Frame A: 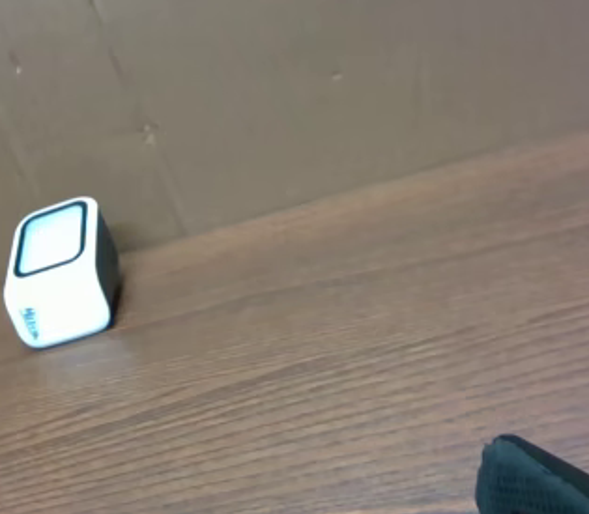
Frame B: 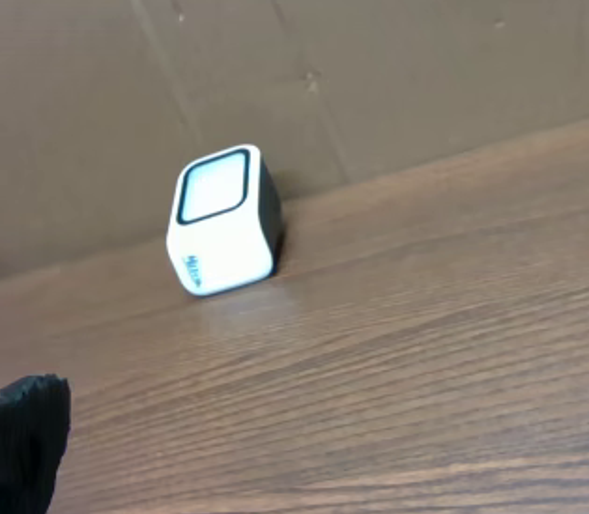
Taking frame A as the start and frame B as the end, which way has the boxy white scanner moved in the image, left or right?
right
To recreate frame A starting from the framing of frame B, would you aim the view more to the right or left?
right
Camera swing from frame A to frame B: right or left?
left
